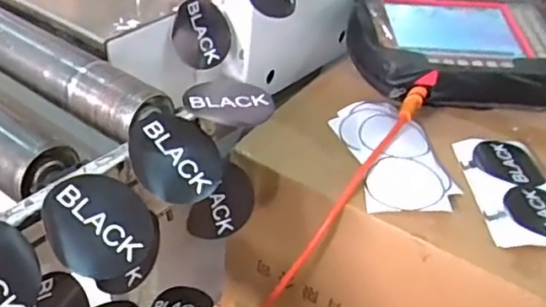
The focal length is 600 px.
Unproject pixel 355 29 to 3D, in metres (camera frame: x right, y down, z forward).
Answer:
(0.103, -0.156, 0.795)

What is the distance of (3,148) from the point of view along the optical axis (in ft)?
1.454

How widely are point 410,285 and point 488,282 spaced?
0.264 ft

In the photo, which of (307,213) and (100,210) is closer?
(100,210)

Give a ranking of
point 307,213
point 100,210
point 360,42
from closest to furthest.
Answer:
point 100,210
point 307,213
point 360,42

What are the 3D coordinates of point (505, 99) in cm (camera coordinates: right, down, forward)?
(28.2, -6.4, 77.2)

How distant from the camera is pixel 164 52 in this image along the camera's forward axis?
0.666 meters

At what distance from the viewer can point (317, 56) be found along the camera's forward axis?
2.820ft

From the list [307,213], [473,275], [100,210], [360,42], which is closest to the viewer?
[100,210]

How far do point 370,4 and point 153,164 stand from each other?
1.640ft

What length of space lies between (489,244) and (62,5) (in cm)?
57.5

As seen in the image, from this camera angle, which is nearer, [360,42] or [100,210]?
[100,210]

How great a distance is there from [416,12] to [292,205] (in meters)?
0.346

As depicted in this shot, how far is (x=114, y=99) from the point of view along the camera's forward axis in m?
0.510

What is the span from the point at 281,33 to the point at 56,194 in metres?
0.425

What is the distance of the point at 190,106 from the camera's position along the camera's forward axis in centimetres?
50.4

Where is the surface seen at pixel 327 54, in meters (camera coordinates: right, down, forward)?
(0.073, -0.137, 0.868)

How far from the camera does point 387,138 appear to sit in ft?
2.306

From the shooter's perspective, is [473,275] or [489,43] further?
[489,43]

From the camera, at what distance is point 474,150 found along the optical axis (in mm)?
707

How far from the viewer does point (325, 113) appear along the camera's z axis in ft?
2.523

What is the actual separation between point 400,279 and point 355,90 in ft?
0.876

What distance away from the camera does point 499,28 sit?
85.0 centimetres
